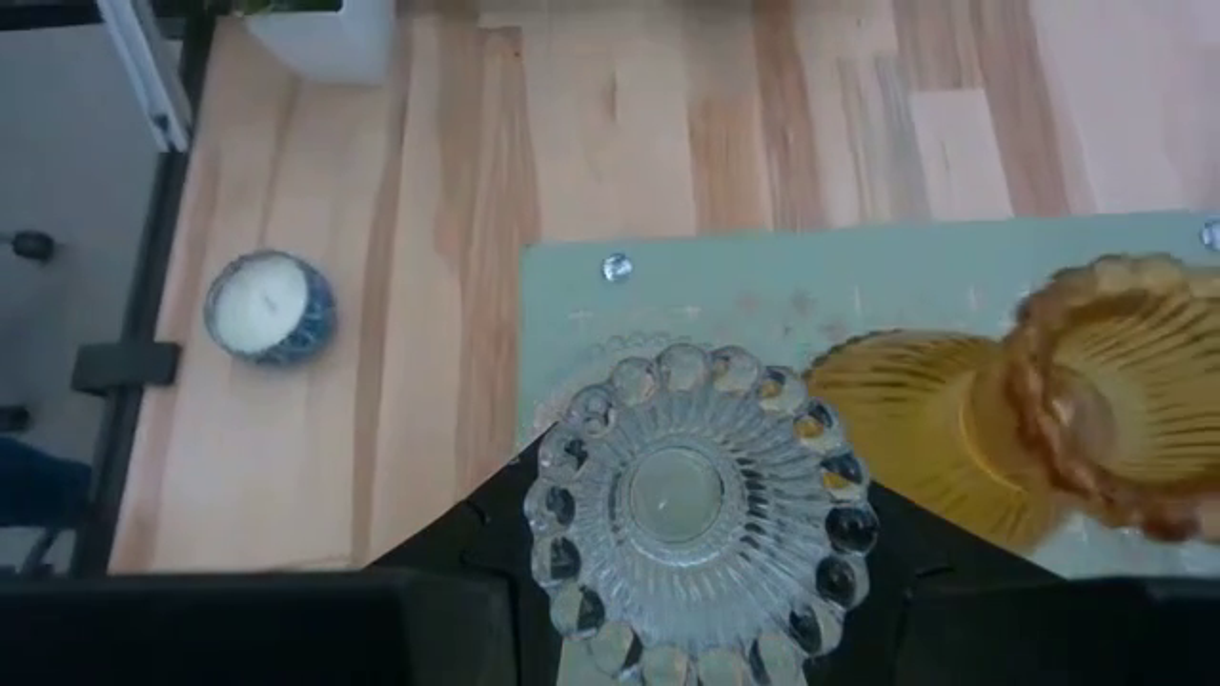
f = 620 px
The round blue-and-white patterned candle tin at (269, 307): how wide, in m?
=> Roughly 0.069 m.
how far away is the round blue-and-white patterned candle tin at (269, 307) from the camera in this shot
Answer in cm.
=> Roughly 32.5 cm.
